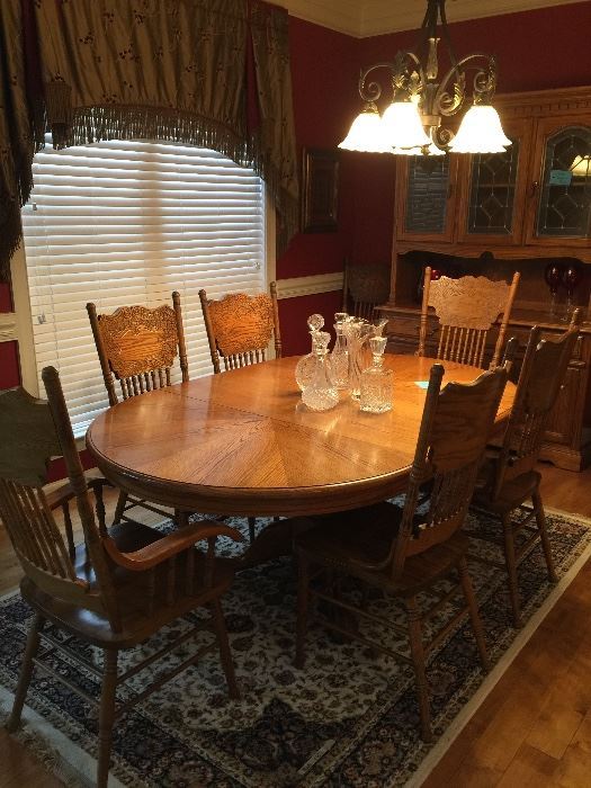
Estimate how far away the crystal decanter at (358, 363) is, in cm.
240.4
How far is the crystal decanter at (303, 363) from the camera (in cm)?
231.1
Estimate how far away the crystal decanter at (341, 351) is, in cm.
245.5
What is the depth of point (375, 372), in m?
2.230
